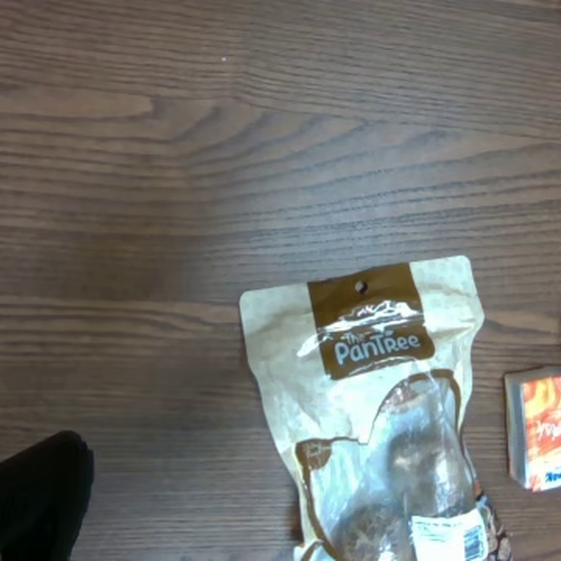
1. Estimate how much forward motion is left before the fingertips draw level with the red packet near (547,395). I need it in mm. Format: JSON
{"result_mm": 196}
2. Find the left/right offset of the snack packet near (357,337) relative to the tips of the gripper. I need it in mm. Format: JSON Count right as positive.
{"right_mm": 5}
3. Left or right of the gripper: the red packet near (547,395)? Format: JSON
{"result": "right"}
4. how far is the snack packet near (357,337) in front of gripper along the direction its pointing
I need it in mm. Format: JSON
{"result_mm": 192}
